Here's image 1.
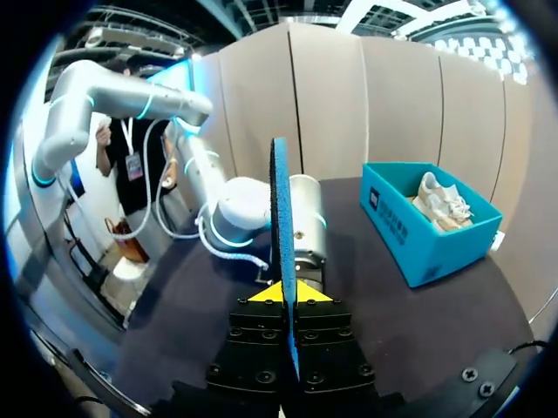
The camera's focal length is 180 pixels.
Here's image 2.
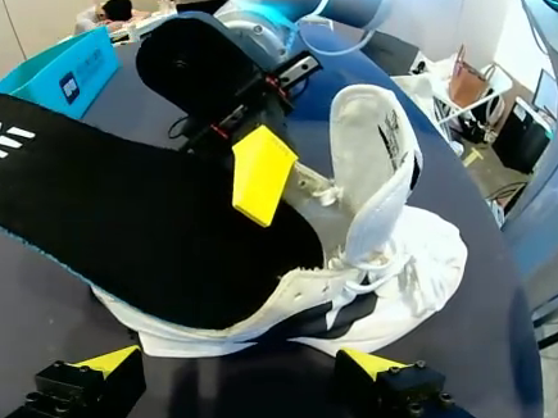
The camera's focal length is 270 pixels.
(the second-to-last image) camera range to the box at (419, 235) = 27.4 centimetres.
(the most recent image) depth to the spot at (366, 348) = 17.8 centimetres.
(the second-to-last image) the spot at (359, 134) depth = 155.4 centimetres.
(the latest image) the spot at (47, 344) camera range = 16.1 centimetres.
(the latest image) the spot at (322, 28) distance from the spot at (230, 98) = 86.1 centimetres.
